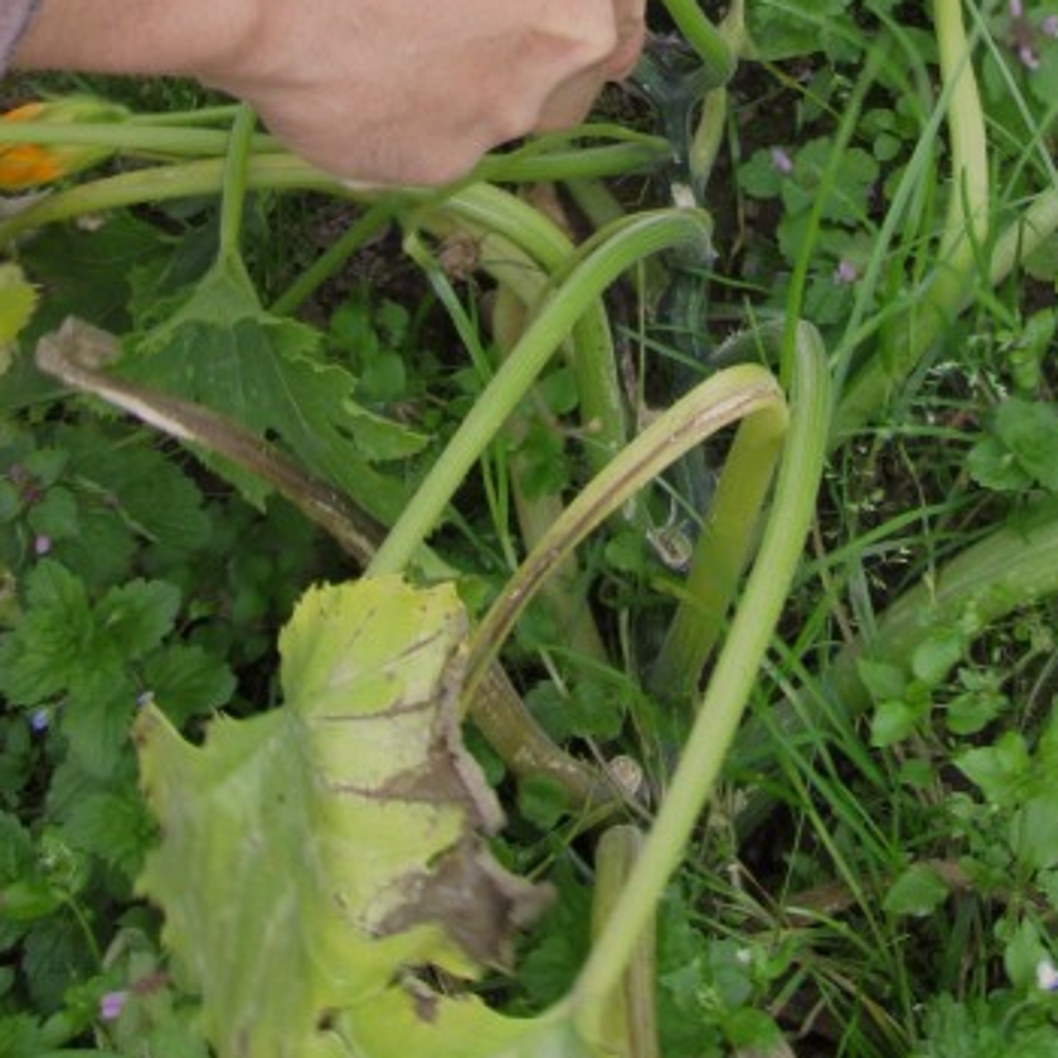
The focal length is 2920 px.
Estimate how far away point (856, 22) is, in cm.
126.9
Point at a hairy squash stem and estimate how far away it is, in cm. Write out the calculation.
Pixel: (720, 684)
Edges: (600, 1017), (823, 352)
Size in pixels = sqrt((823 - 600)**2 + (1017 - 352)**2) = 701 px
Physical size ~ 21.3 cm
Distance from the camera = focal length * physical size / size in pixels = 2920 * 21.3 / 701 = 88.7 cm
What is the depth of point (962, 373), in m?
1.19
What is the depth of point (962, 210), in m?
1.14
